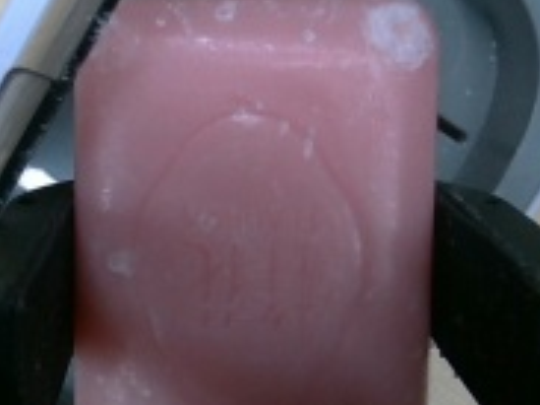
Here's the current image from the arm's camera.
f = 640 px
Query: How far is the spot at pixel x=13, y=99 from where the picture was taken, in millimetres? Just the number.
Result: 98
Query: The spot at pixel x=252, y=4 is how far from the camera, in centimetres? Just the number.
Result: 8.0
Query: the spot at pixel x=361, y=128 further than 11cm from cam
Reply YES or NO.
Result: NO
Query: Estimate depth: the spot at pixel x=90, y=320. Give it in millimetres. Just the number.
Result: 83
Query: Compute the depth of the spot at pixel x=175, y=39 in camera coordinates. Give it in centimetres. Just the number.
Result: 7.8
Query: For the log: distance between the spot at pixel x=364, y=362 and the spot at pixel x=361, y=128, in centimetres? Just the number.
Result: 3.0
